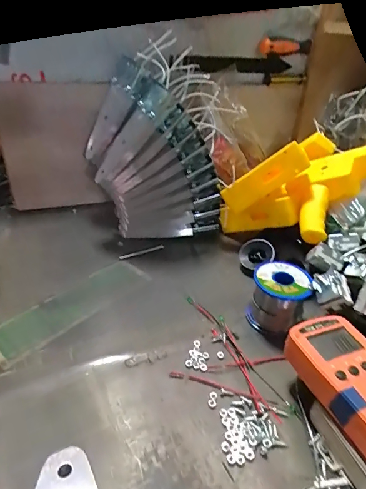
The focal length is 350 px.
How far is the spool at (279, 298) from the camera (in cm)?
41.2
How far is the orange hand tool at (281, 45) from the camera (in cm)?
59.9
